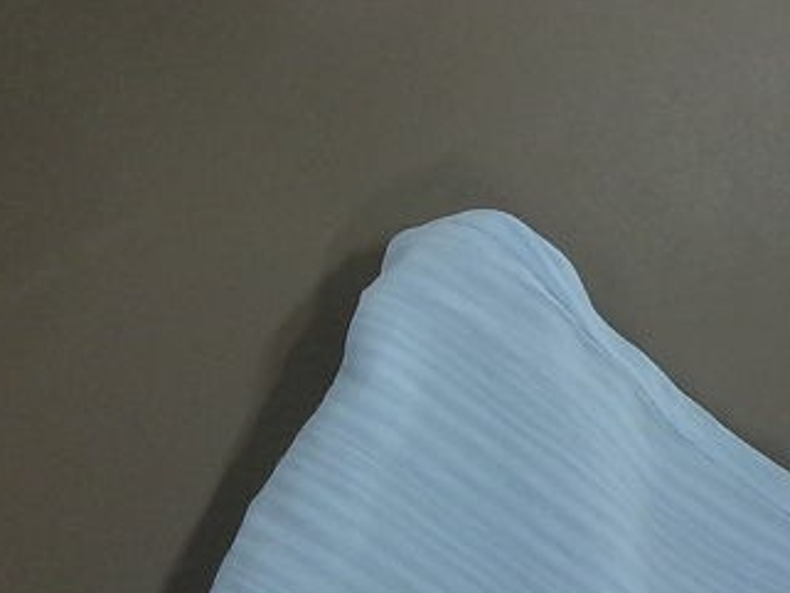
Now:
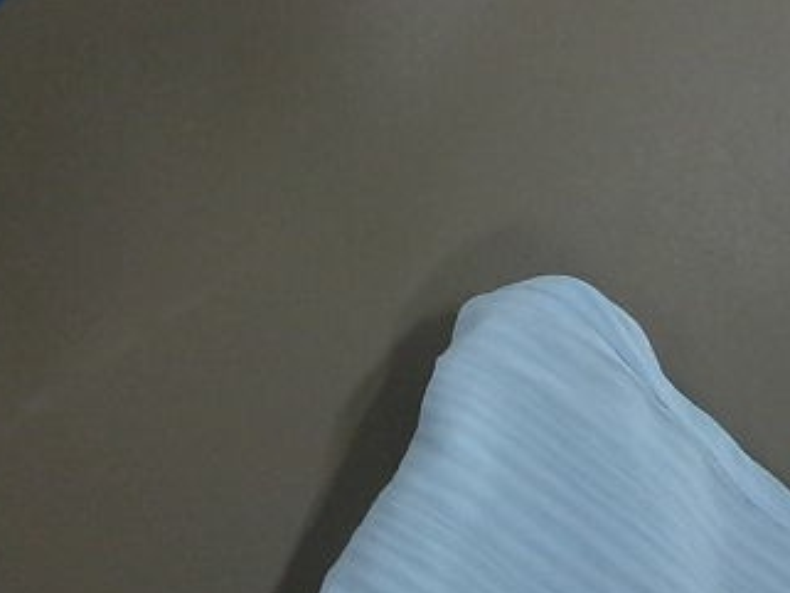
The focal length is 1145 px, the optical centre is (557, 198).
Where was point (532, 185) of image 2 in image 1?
[464, 121]
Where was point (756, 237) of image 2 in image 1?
[692, 175]
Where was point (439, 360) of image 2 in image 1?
[364, 293]
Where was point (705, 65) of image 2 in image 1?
[642, 3]
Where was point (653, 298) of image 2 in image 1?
[586, 235]
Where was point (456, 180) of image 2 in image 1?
[386, 116]
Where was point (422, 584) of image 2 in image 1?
[346, 513]
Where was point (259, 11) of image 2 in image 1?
out of view
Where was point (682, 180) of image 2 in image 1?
[618, 118]
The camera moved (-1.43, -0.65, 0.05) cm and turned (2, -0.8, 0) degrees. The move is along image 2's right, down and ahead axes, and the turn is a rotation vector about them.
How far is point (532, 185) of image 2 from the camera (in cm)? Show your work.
Same point in image 1: (464, 121)
Lens distortion: small
Corrected for the turn = (464, 121) rotated by (-2, 0.8, 0) degrees = (480, 161)
Parallax in x = 480 - 532 = -52 px
Pixels from centre = 480 - 557 = -77 px
Depth = (focal length * move right - pixels from centre * move ahead) / parallax = (1145 * (-1.43) - (-77) * 0.05) / (-52) = (-1637.35 - (-3.85)) / (-52) = -1633.5 / (-52) = 31.4 cm
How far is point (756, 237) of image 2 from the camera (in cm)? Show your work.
Same point in image 1: (692, 175)
Lens distortion: small
Corrected for the turn = (692, 175) rotated by (-2, 0.8, 0) degrees = (708, 215)
Parallax in x = 708 - 756 = -48 px
Pixels from centre = 708 - 557 = 151 px
Depth = (focal length * move right - pixels from centre * move ahead) / parallax = (1145 * (-1.43) - 151 * 0.05) / (-48) = (-1637.35 - 7.55) / (-48) = -1644.9 / (-48) = 34.3 cm
